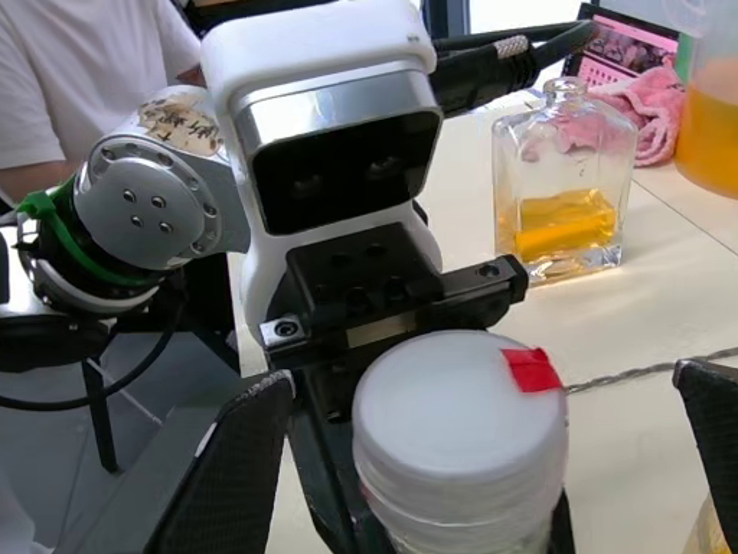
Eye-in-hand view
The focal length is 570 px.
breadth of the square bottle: 4 inches.
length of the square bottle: 6 inches.
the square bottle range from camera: 16 inches.
